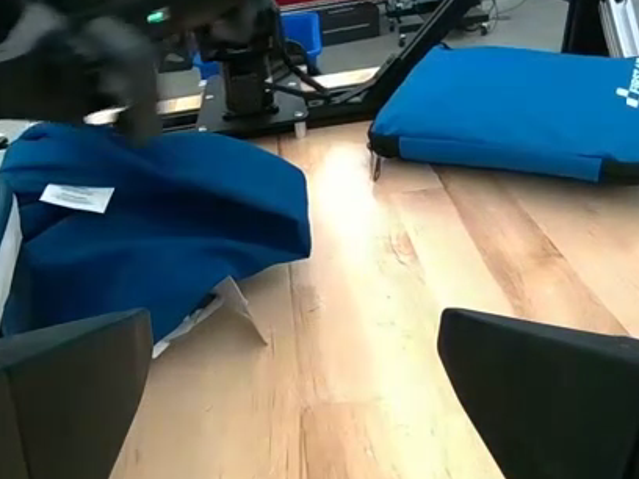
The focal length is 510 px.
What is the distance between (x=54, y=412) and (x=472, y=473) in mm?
218

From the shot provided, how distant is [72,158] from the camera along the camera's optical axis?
299 millimetres

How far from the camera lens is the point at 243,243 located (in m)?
0.317

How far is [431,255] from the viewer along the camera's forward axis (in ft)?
1.235

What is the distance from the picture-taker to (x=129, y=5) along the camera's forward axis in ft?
0.894

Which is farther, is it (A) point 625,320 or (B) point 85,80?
(A) point 625,320

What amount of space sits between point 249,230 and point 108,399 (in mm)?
238

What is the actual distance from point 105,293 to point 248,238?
9.3 cm

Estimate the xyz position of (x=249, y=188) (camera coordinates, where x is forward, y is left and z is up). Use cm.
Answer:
(30.5, 4.3, 3.1)

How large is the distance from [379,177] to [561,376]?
1.329ft

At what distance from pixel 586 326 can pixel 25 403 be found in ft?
1.026

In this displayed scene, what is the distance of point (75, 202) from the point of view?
297 mm

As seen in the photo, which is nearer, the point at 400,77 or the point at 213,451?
the point at 213,451

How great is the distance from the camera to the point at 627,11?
20.77 inches

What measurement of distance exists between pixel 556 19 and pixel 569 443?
4.039 metres

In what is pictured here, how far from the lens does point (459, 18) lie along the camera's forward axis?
1.792 feet

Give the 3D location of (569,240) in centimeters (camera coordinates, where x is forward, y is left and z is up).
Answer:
(37.6, -17.2, -0.1)

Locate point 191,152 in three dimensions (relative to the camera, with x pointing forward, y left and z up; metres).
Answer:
(0.309, 0.080, 0.054)

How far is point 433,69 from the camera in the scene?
1.619ft

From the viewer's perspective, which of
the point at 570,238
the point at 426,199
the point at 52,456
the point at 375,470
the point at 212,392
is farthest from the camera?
the point at 426,199

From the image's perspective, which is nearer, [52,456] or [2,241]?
[52,456]

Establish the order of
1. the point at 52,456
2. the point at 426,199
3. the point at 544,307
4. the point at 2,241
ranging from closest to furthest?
the point at 52,456, the point at 2,241, the point at 544,307, the point at 426,199

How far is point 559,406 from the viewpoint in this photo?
8.1 centimetres
